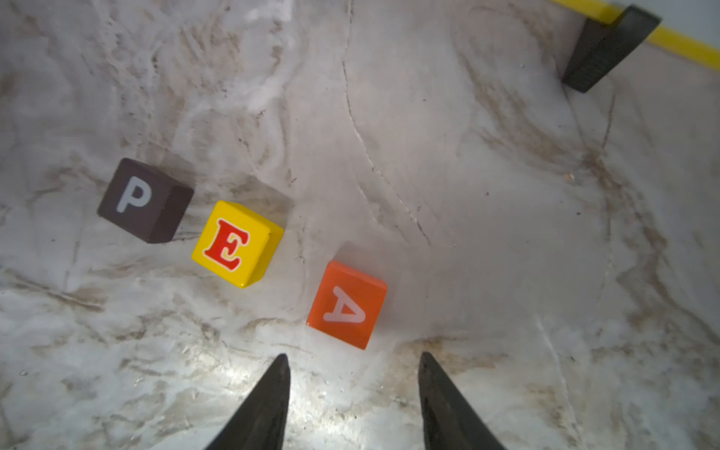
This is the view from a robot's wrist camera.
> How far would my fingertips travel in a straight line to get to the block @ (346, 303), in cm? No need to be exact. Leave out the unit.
3
